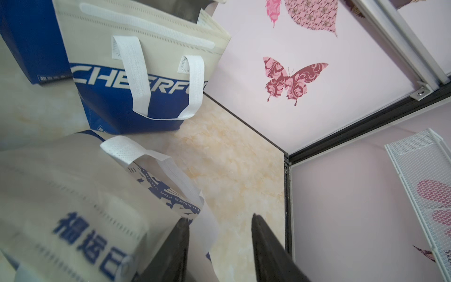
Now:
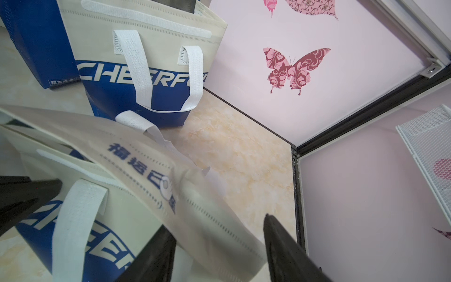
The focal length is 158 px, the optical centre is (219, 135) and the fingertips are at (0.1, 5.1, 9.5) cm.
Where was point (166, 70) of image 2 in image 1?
[165, 77]
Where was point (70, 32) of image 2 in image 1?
[65, 34]
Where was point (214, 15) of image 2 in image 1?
[219, 26]
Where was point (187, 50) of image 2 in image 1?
[188, 59]
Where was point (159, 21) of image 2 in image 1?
[162, 29]
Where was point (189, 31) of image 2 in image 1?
[191, 41]
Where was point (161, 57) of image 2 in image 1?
[160, 65]
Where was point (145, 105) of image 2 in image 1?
[142, 112]
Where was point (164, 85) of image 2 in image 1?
[162, 91]
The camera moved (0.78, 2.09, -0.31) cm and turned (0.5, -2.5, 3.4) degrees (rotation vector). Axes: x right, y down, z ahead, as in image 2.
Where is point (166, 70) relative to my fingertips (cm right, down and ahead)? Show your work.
Match in image 1: (165, 77)
Lens distortion: small
Corrected for the turn = (165, 77) rotated by (-0.5, 2.5, -3.4) degrees = (170, 82)
Disparity in y = 82 - 70 = 12 px
Pixels from centre = 82 - 135 = -53 px
Depth = (focal length × move down - pixels from centre × move ahead) / disparity = (158 × 2.09 - (-53) × (-0.31)) / 12 = (330.22 - 16.43) / 12 = 313.79 / 12 = 26.1 cm
Right of the camera ≈ -8.8 cm
Down from the camera ≈ -10.0 cm
Offset = (right, down, depth) - fingertips = (-8.8, -10.0, 26.1) - (0.1, 5.1, 9.5) = (-8.9, -15.1, 16.6) cm
Would the fingertips close on that exact spot? no
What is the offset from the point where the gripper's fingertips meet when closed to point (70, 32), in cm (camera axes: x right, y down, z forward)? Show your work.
Match in image 1: (65, 34)
Lens distortion: small
Corrected for the turn = (65, 34) rotated by (-0.5, 2.5, -3.4) degrees = (73, 49)
Disparity in y = 49 - 32 = 17 px
Pixels from centre = 49 - 135 = -86 px
Depth = (focal length × move down - pixels from centre × move ahead) / disparity = (158 × 2.09 - (-86) × (-0.31)) / 17 = (330.22 - 26.66) / 17 = 303.56 / 17 = 17.9 cm
Right of the camera ≈ -17.0 cm
Down from the camera ≈ -10.9 cm
Offset = (right, down, depth) - fingertips = (-17.0, -10.9, 17.9) - (0.1, 5.1, 9.5) = (-17.1, -16.0, 8.4) cm
Would the fingertips close on that exact spot? no
